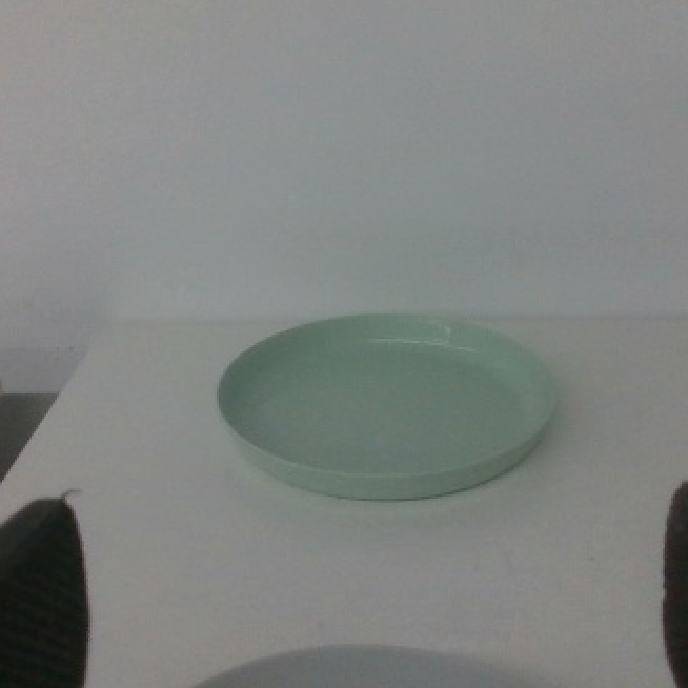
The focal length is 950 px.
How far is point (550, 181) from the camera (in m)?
0.607
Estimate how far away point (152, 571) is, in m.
0.418
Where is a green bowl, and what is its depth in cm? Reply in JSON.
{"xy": [388, 405], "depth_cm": 53.9}
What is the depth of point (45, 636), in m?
0.104
